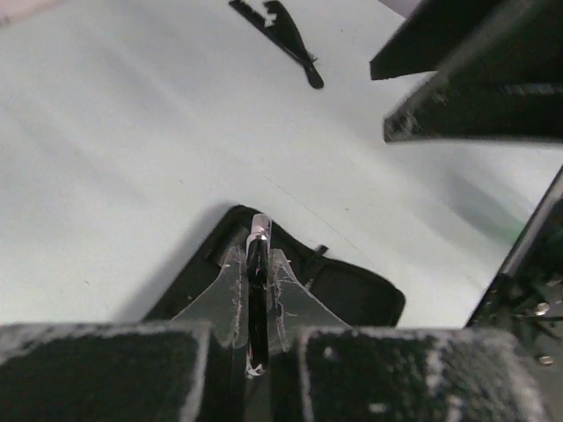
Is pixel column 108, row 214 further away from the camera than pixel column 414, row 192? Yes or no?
no
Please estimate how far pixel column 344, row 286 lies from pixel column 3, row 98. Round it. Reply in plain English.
47 centimeters or so.
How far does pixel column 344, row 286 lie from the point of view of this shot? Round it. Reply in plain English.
The camera is 40 centimeters from pixel column 344, row 286.
